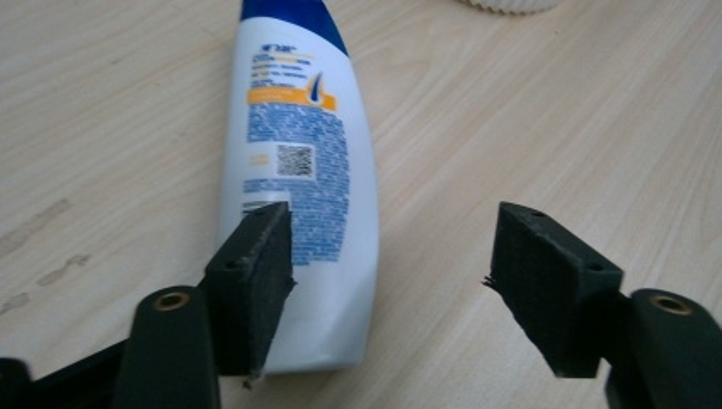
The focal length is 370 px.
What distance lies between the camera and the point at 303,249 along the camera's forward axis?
4.88 inches

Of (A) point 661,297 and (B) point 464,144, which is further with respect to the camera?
(B) point 464,144

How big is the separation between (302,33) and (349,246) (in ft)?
0.32

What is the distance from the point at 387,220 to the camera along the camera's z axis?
6.60 inches

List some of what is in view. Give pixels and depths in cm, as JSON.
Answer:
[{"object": "shampoo bottle", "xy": [300, 186], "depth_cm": 13.1}, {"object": "table", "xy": [527, 128], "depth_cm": 19.9}]

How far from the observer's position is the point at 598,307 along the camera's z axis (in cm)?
6.9

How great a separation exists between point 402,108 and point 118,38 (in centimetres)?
15.5

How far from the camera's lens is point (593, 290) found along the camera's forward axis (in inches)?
2.69

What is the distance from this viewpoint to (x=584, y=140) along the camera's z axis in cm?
20.0

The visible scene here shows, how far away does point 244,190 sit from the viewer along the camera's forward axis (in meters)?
0.13

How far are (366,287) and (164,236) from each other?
3.49 inches

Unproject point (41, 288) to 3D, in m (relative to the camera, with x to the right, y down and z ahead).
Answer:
(-0.122, 0.032, 0.140)

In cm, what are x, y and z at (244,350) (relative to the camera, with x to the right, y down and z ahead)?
(-2.2, 2.8, 7.0)

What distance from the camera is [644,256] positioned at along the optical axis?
0.574 feet

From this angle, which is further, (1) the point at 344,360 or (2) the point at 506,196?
(2) the point at 506,196

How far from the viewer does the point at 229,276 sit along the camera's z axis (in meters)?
0.07

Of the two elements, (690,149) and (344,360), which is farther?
(690,149)

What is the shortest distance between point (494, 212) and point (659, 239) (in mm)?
84
